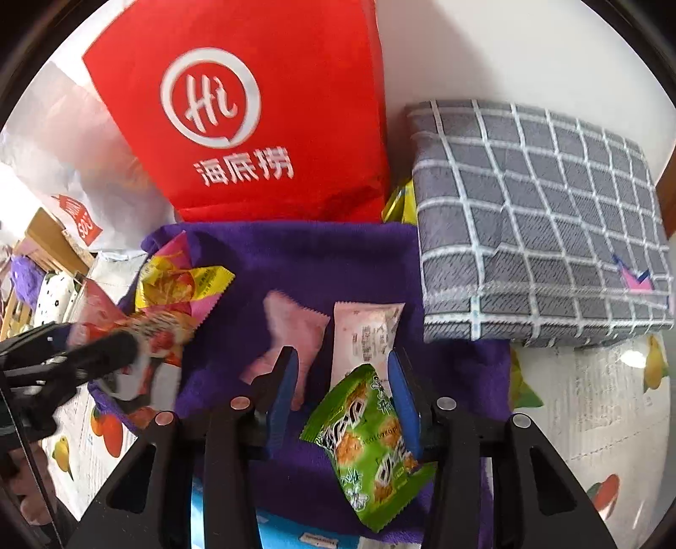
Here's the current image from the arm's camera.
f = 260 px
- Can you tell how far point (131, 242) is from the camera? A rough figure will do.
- 252 millimetres
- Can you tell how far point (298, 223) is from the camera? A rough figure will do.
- 213 millimetres
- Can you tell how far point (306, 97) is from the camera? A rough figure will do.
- 128 millimetres
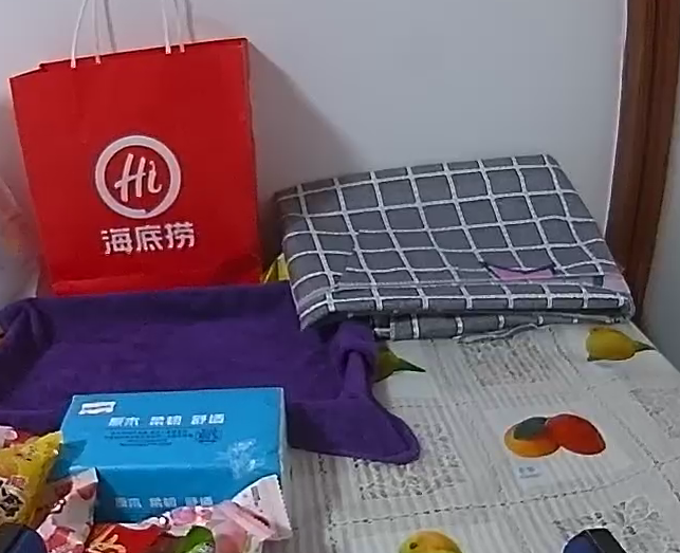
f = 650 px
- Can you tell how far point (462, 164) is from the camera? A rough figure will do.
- 761 millimetres
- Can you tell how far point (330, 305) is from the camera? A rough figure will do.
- 582 millimetres
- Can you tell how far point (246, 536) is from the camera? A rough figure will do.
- 336 millimetres
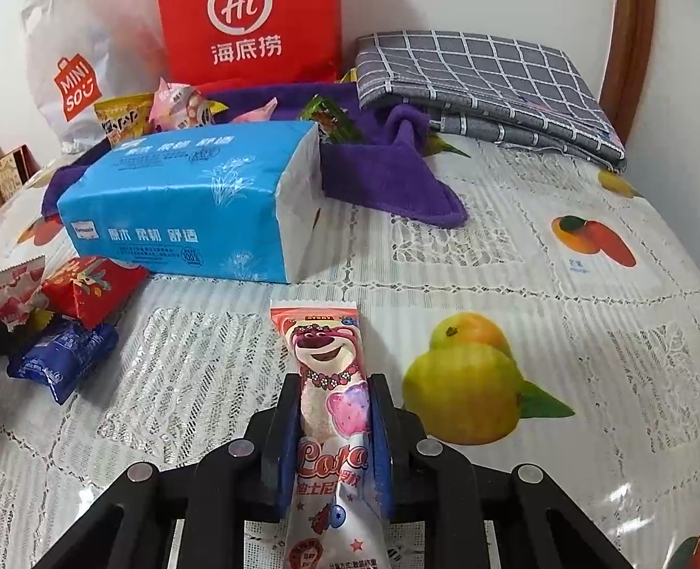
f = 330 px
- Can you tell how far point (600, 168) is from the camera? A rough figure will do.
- 303 millimetres
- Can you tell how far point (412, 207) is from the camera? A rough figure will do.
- 207 millimetres
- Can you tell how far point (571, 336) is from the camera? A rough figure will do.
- 144 millimetres
